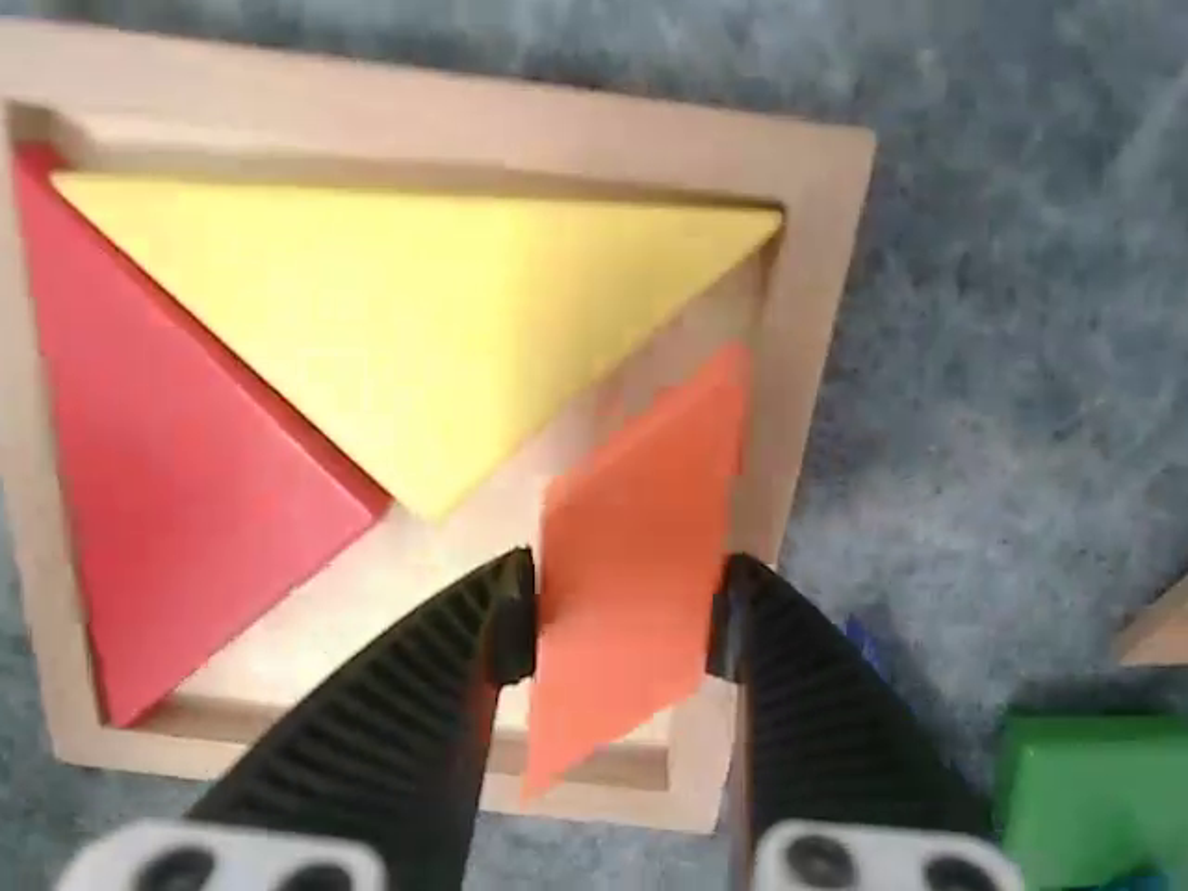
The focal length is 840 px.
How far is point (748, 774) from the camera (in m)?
0.08
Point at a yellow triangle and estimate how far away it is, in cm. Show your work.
Pixel: (411, 299)
Endpoints: (405, 508), (418, 191)
Apparent span = √((418 − 405)² + (508 − 191)²) = 317 px
Physical span ≈ 4.8 cm
Distance = focal length × physical span ÷ apparent span = 840 × 4.8 ÷ 317 = 12.7 cm
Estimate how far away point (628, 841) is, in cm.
17.0
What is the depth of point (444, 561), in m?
0.14
